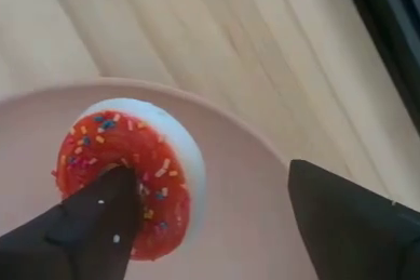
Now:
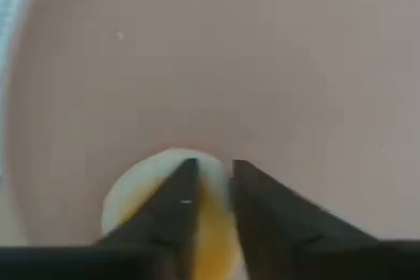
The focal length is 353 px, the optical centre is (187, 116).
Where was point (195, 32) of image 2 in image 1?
[10, 226]
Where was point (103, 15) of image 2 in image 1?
out of view
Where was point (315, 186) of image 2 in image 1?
out of view
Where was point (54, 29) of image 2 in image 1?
out of view
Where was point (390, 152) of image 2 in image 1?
out of view
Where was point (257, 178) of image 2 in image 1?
on the gripper
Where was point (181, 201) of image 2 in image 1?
on the gripper
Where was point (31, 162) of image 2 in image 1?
out of view
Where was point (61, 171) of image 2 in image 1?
out of view
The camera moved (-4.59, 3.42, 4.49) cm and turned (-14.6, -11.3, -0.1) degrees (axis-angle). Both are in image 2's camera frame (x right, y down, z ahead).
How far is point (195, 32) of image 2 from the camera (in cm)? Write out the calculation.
Match in image 1: (10, 226)
Lens distortion: small
With the camera's turn undone = (10, 226) rotated by (14.6, 11.3, 0.1) degrees = (96, 128)
Parallax in x = 96 - 195 = -99 px
Pixels from centre = 96 - 187 = -91 px
Depth = (focal length × move right - pixels from centre × move ahead) / parallax = (353 × (-4.59) - (-91) × 4.49) / (-99) = (-1620.27 - (-408.59)) / (-99) = -1211.68 / (-99) = 12.2 cm
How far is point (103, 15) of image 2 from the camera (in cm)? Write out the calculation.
Match in image 1: out of view, so can't triangulate
Depth by eye ≈ 11.7 cm
